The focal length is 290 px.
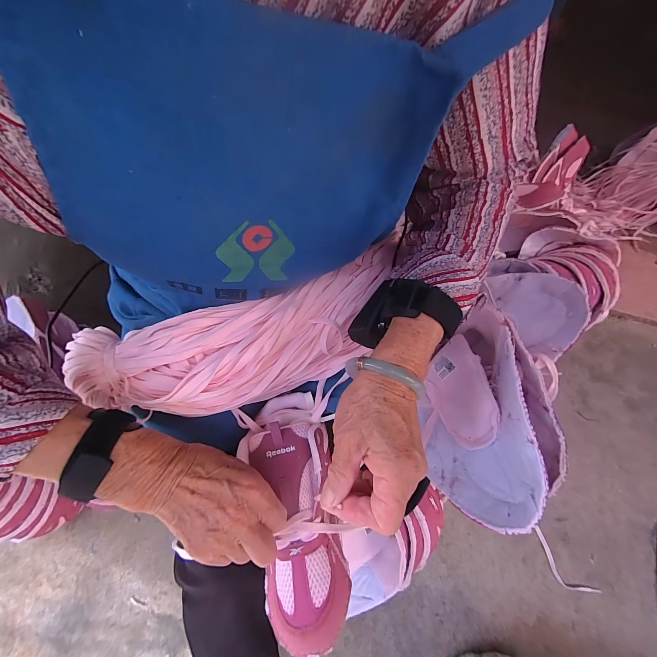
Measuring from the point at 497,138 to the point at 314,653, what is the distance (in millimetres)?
437

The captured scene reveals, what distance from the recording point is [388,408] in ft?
0.664

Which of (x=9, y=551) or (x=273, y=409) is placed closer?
(x=273, y=409)

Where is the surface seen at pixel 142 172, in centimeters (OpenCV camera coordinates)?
(-10.9, -9.1, 17.0)

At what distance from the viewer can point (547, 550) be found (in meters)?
0.595

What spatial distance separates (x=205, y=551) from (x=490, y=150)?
1.214ft

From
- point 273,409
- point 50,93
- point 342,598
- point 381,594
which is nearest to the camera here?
point 50,93

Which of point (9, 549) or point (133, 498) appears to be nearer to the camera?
point (133, 498)

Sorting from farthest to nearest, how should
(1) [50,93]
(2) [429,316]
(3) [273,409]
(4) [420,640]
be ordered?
(4) [420,640] → (3) [273,409] → (2) [429,316] → (1) [50,93]

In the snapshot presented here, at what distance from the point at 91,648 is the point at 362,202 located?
0.870 m

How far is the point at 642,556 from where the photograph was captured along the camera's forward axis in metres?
0.591

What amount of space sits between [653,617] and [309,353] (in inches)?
34.50

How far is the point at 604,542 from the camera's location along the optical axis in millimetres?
600

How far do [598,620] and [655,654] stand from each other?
10.8cm

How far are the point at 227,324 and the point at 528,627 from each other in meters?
0.781

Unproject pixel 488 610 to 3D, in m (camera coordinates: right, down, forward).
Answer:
(0.307, 0.541, 0.555)

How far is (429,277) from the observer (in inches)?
9.18

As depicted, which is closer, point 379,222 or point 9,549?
point 379,222

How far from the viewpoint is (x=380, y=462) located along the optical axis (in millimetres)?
191

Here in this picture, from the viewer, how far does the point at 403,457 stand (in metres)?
0.187

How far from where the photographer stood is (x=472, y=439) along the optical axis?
282mm

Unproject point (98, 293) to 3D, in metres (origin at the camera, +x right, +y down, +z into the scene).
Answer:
(-0.417, -0.063, 0.526)

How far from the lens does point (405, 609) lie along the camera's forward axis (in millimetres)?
555
